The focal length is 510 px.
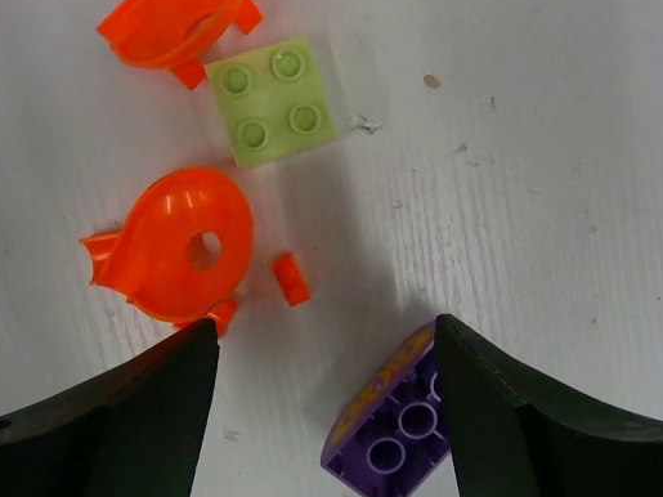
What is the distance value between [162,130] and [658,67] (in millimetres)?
171

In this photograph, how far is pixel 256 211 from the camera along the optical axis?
17.4 centimetres

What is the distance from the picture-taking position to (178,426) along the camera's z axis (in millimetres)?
112

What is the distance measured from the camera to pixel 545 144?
0.18 m

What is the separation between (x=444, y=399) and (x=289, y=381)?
0.219 feet

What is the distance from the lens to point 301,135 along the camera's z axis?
0.15 m

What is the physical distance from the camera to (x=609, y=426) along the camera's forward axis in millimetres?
69

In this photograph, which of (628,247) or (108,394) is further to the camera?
(628,247)

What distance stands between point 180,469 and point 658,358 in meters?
0.18

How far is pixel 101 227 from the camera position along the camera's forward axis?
172 mm

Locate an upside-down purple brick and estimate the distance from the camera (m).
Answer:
(399,434), 0.167 m

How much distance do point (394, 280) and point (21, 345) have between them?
0.430 ft

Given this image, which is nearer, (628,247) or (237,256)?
(237,256)

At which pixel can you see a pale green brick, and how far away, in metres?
(274, 98), 0.151 metres

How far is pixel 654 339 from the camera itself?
188 mm

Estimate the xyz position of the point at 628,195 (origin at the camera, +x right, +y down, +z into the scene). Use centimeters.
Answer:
(10.7, -1.9, 18.0)

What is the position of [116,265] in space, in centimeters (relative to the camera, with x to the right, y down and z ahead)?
(-6.9, 0.6, 16.4)

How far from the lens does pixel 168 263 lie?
0.16 metres

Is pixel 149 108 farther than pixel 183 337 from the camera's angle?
Yes
